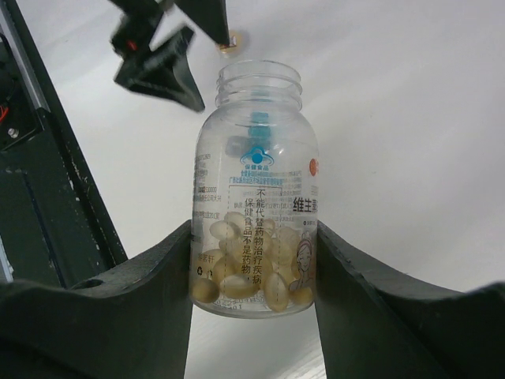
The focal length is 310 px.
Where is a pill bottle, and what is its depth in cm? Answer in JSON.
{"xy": [255, 223], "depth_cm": 10.4}
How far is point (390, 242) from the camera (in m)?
0.346
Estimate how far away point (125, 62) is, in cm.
26.0
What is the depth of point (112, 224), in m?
0.412
